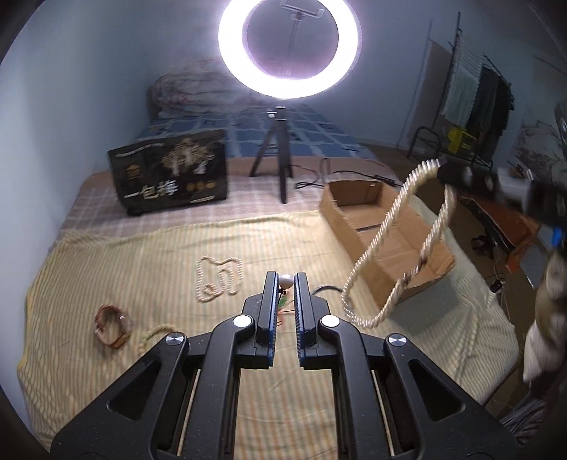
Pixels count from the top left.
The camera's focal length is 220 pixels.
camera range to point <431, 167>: 117 mm
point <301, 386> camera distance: 206 mm
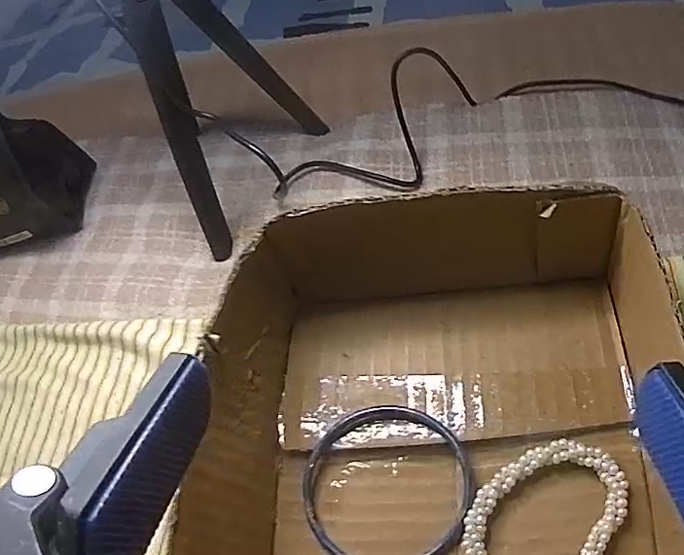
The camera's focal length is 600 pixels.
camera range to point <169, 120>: 320 mm
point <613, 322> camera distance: 253 mm
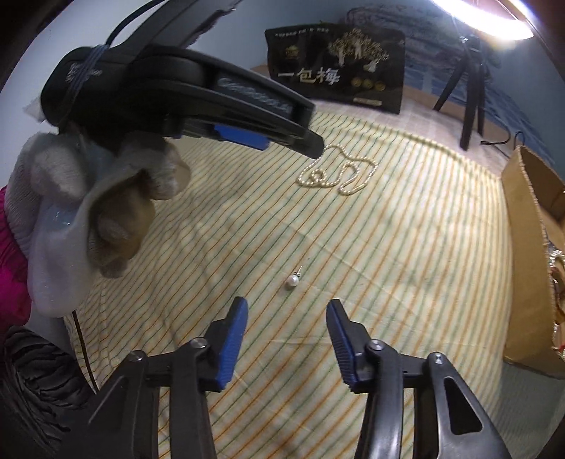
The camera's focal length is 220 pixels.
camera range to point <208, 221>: 209 mm
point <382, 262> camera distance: 159 mm
